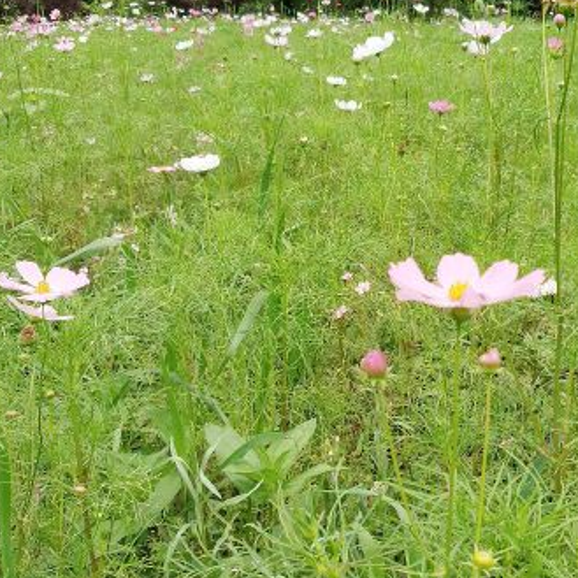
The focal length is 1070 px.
- the pink cosmos flower at 466,283 size along longest axis: 7.2 centimeters
- lens-to-pink cosmos flower at 466,283 distance: 50.1 centimeters
